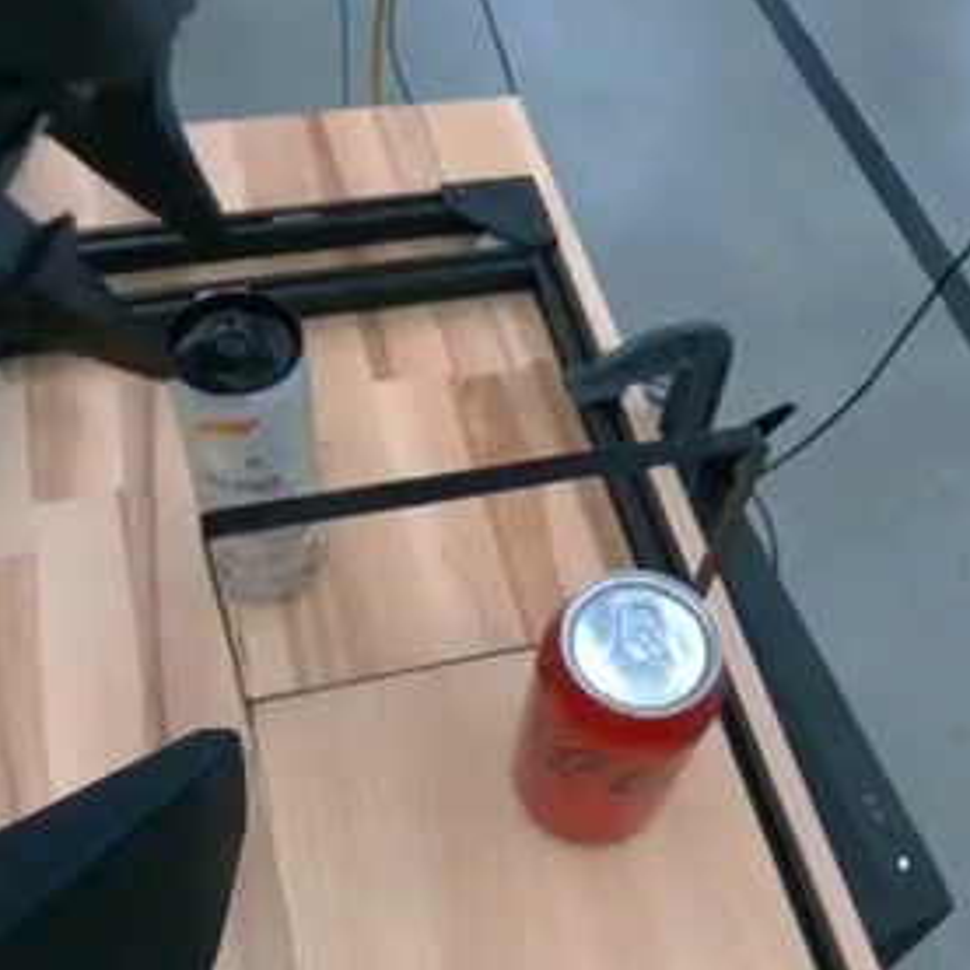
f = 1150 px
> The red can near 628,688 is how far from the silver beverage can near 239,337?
Roughly 21.1 centimetres
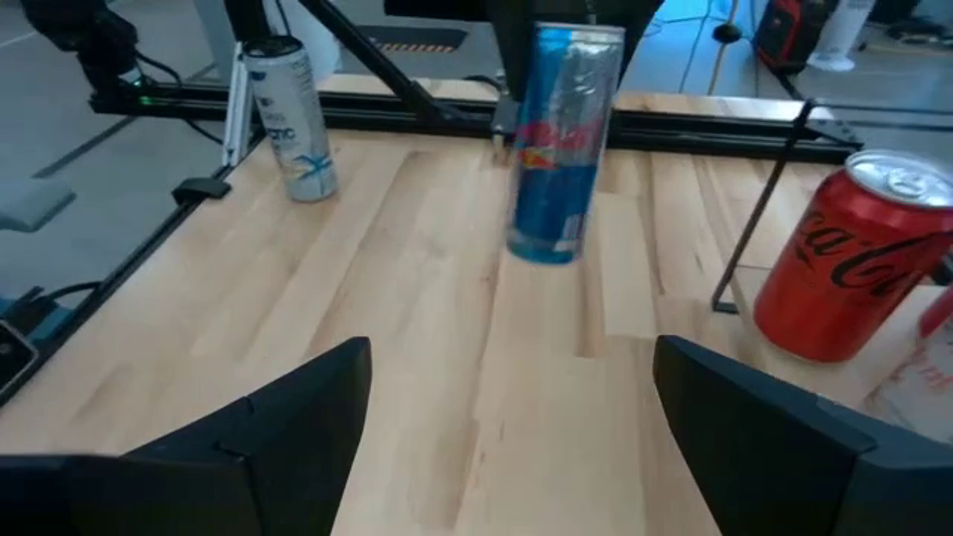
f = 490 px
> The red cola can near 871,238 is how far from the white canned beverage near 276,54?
Roughly 45.8 centimetres
